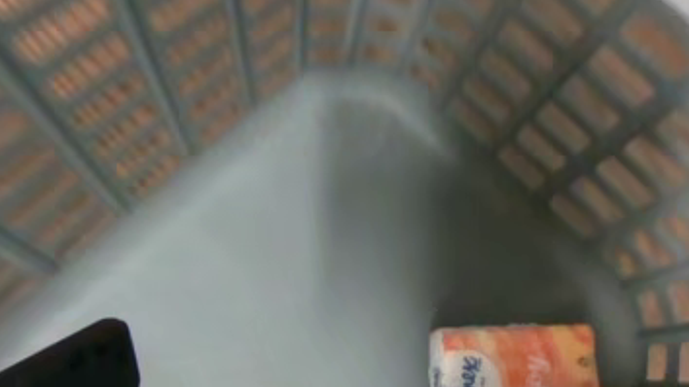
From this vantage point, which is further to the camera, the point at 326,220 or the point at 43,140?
the point at 326,220

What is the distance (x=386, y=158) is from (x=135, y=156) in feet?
0.396

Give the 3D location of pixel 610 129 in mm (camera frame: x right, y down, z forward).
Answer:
(109, -26, 246)

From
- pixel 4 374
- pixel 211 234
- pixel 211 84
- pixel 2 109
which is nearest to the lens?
pixel 4 374

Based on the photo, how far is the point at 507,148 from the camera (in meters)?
0.309

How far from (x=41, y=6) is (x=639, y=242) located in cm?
25.2

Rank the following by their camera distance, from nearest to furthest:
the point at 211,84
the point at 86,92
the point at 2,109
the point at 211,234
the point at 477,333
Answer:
the point at 2,109, the point at 86,92, the point at 211,84, the point at 477,333, the point at 211,234

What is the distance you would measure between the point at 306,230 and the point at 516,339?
0.109m

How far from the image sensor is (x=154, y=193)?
295 mm

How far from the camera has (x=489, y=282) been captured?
312mm

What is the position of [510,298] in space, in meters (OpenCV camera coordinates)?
(0.083, 0.052, 0.310)

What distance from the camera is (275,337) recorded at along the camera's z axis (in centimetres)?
29.6

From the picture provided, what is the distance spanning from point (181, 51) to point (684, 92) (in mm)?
177

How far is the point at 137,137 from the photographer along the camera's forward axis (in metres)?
0.249

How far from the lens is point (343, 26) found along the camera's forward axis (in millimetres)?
292

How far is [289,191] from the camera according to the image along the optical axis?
313 mm

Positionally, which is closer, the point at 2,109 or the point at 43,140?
the point at 2,109

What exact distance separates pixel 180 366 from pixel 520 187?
0.588ft

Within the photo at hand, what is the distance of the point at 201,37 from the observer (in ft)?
0.756

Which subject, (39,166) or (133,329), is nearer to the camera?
(39,166)

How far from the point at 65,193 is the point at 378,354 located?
0.148m

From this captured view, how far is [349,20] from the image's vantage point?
0.290 m

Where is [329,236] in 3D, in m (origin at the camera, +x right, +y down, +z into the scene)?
(-0.006, 0.020, 0.310)
